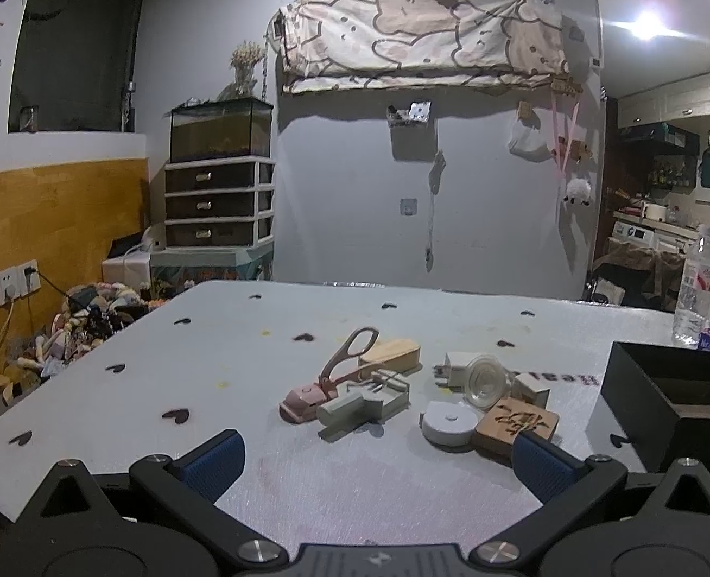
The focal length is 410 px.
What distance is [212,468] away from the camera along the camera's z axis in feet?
0.346

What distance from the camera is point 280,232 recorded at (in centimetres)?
143.3

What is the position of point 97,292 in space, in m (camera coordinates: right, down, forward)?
(-0.790, -0.011, 1.069)

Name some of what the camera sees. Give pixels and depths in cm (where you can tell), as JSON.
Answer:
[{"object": "white plug", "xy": [456, 369], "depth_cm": 43.1}, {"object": "carved wooden tile", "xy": [518, 425]}, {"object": "open black box", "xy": [678, 405]}, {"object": "clear glass jar", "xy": [486, 381]}, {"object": "grey table", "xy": [217, 378], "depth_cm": 44.8}, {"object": "white tape measure", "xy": [449, 424], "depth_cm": 34.0}]

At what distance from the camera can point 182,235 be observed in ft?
4.068

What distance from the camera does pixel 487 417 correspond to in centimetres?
34.2

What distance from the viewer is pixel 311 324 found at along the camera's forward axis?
2.037 feet

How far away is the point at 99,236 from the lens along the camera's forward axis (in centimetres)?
118.4

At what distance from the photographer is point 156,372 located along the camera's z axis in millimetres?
452

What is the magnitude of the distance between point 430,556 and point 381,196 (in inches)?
52.92

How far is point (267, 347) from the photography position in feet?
1.746

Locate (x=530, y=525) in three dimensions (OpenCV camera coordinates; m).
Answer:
(0.033, 0.043, 0.061)

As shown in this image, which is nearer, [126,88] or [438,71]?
[438,71]

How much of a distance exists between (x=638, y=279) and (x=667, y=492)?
1436 mm

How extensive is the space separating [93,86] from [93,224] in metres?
0.538

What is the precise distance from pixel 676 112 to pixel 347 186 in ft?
7.977

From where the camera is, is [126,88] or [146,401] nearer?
[146,401]
